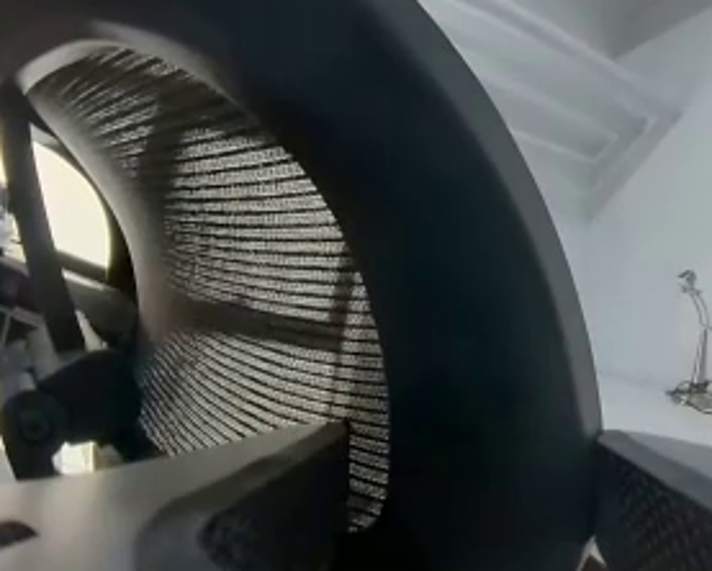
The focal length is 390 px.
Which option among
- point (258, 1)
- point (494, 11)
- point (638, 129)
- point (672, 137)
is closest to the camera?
point (258, 1)

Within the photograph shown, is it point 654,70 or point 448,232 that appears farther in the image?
point 654,70

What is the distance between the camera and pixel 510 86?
133.1cm

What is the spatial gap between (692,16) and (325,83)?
204.6 cm

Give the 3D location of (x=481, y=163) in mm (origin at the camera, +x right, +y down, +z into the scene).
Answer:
(21, -22, 64)

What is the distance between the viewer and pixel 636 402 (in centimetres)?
97.4

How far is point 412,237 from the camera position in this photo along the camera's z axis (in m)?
0.072

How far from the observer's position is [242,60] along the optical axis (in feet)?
0.233

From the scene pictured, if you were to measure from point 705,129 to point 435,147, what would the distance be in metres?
1.641

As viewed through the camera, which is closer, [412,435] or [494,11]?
[412,435]

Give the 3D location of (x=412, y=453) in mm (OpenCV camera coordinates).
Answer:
(11, 38, 84)

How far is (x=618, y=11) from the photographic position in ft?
4.887

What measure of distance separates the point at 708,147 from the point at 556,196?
71.7cm

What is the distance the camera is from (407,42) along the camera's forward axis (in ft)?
0.198

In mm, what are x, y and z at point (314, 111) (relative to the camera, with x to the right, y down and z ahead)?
(-9, -32, 71)

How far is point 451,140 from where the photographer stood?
0.064 metres

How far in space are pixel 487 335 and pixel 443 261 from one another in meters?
0.017

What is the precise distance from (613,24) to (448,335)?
2.379 meters

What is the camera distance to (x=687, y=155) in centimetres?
105.7

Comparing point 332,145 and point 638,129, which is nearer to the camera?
point 332,145

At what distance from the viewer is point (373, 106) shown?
0.066 meters

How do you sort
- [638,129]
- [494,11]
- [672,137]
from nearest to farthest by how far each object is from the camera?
[494,11], [672,137], [638,129]
